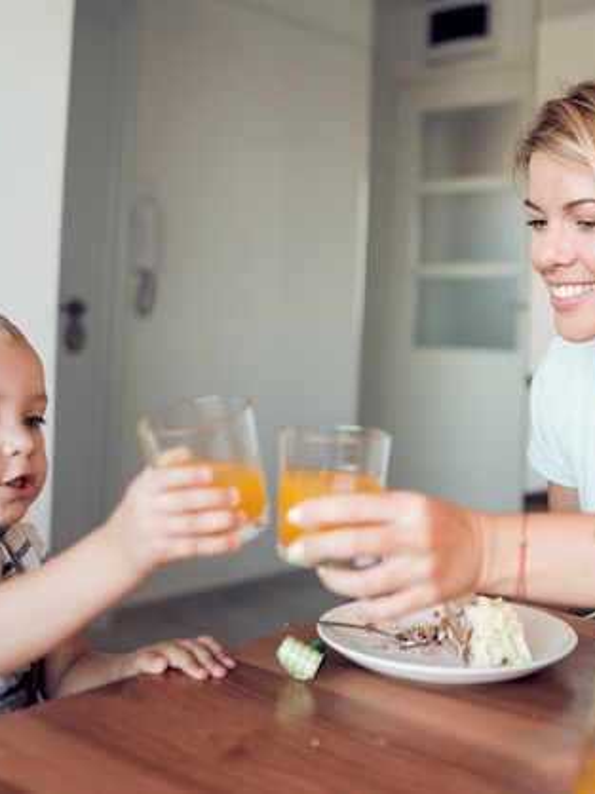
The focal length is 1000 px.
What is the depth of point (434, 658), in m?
1.119
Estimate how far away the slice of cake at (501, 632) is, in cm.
108.2
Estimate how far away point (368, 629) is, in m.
1.177
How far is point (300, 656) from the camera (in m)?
1.058
